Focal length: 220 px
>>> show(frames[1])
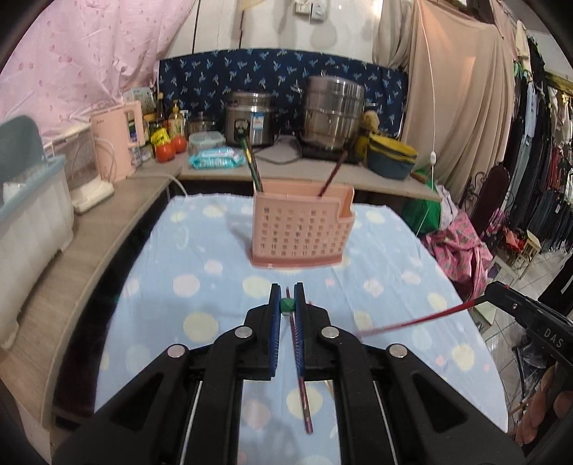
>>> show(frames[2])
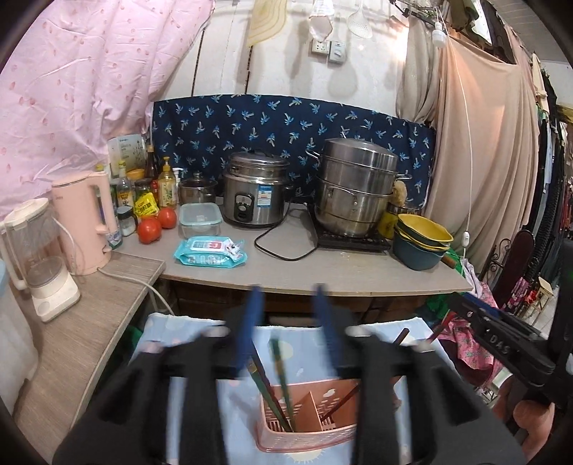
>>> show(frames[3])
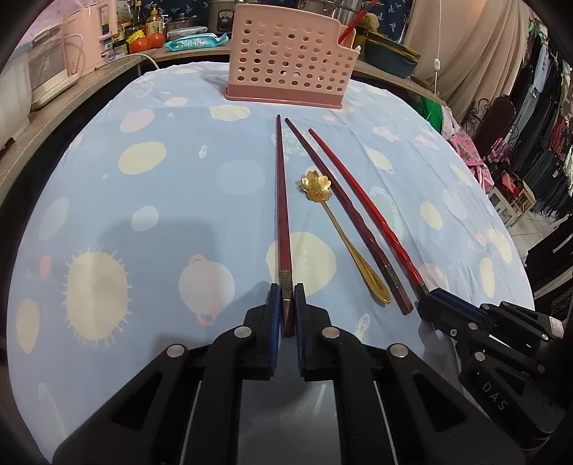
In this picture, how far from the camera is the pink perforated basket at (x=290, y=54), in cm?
22.2 cm
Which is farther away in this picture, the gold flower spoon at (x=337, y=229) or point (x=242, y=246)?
the gold flower spoon at (x=337, y=229)
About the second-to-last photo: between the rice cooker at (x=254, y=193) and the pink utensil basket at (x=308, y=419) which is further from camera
the rice cooker
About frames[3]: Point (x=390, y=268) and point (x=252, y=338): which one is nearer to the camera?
point (x=252, y=338)
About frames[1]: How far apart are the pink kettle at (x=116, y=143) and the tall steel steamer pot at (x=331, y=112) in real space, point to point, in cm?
78.8 cm
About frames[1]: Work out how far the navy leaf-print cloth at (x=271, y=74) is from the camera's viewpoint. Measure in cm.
95.2 cm
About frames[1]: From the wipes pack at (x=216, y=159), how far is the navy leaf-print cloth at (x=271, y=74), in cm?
65.5 cm
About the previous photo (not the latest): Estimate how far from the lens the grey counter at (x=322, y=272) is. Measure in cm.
62.4 cm
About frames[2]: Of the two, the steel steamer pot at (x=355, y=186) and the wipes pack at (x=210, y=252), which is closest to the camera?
the wipes pack
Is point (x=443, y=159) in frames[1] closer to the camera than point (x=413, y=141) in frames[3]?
no
